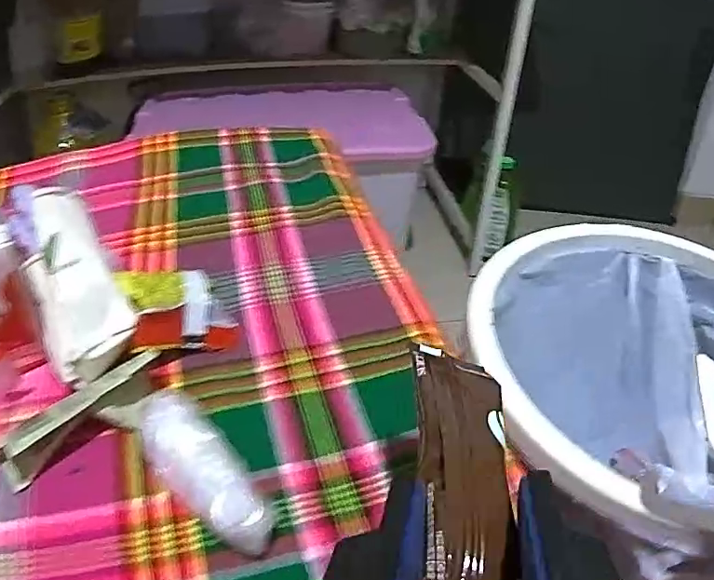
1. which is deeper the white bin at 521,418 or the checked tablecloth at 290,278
the checked tablecloth
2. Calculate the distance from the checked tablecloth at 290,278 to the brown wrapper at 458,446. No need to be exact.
0.20 metres
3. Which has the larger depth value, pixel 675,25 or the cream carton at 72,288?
pixel 675,25
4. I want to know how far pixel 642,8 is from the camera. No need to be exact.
1.11 metres
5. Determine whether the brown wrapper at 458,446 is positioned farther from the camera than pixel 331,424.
nope
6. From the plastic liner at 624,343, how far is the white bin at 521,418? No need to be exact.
0.19 metres
